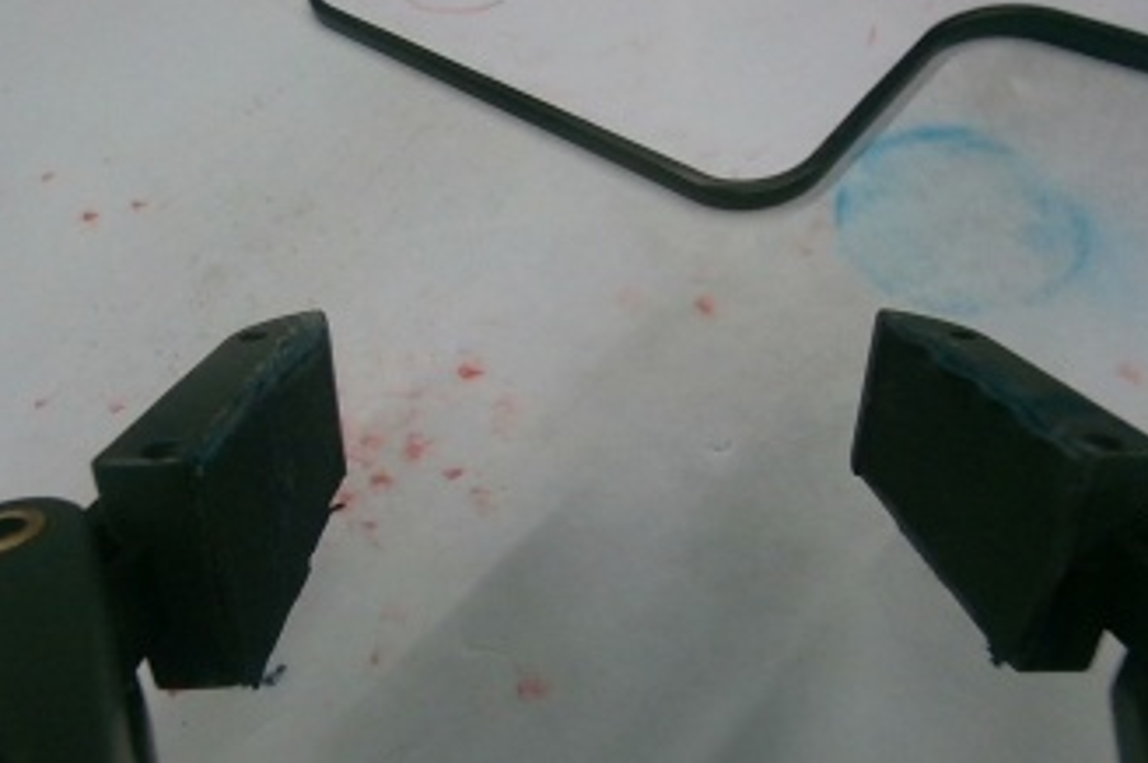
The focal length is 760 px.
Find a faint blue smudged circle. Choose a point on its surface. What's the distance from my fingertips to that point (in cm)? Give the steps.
Where the fingertips would meet: at (593, 377), depth ~ 10.8 cm
Faint blue smudged circle: at (964, 236), depth ~ 14.3 cm
Forward = object depth - fingertip depth = 14.3 - 10.8 = 3.5 cm
Right of the fingertips ~ 7.2 cm
Down from the fingertips ~ -2.8 cm
Straight-line distance = sqrt(forward**2 + right**2 + down**2) = sqrt(3.5**2 + 7.2**2 + (-2.8)**2) = 8.5 cm
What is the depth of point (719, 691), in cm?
10.8
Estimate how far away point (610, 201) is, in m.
0.16
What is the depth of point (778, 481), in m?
0.12
